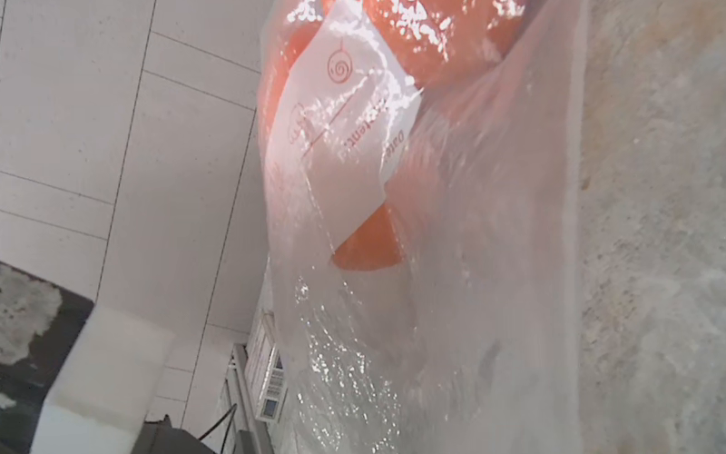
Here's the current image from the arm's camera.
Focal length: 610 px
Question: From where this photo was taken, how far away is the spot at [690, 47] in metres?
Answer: It's about 0.157 m away.

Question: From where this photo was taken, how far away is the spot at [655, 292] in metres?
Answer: It's about 0.144 m away.

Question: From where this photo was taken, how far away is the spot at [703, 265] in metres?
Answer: It's about 0.133 m away.

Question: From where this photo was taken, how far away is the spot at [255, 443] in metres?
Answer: It's about 0.504 m away.

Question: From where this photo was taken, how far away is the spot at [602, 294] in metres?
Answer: It's about 0.162 m away.

